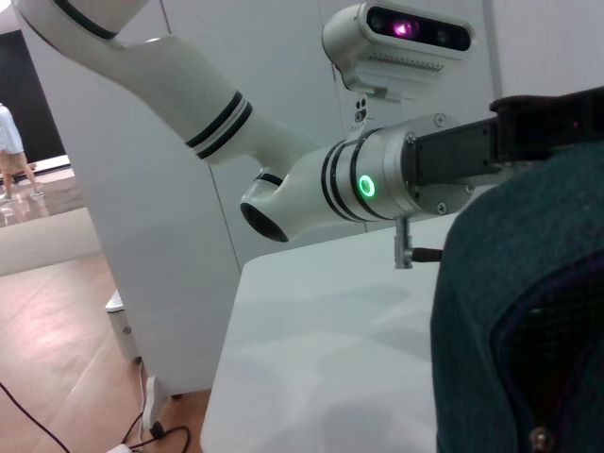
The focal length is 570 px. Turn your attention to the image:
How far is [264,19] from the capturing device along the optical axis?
4.408ft

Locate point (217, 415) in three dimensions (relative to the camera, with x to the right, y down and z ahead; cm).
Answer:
(-6.9, 14.3, 43.9)

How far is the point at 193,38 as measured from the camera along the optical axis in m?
1.367

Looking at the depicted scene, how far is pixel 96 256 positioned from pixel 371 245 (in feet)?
10.719

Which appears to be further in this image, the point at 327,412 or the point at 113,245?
the point at 113,245

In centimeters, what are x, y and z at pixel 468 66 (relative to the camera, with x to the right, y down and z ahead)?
(37.5, -38.0, 134.6)

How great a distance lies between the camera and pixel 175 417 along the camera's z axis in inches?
67.79

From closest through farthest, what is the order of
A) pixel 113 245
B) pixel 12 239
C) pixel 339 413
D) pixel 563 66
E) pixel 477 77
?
pixel 339 413, pixel 563 66, pixel 477 77, pixel 113 245, pixel 12 239

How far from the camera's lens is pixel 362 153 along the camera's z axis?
350 millimetres

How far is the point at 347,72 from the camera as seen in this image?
14.20 inches

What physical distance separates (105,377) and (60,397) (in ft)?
0.519

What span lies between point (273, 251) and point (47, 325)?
1648mm

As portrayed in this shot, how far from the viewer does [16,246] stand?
13.653 feet

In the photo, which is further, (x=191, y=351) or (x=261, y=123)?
(x=191, y=351)

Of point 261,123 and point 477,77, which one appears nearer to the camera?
point 261,123

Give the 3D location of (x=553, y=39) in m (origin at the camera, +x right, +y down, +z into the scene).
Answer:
(0.437, -0.338, 1.028)

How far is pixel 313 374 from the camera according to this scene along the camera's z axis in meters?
0.464

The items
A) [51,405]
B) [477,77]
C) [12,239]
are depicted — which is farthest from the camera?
[12,239]

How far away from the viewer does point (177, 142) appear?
4.908 feet

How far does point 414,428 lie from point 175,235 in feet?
4.247

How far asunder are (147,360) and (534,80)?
130.6cm

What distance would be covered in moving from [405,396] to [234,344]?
186mm

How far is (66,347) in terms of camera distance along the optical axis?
2.428 metres
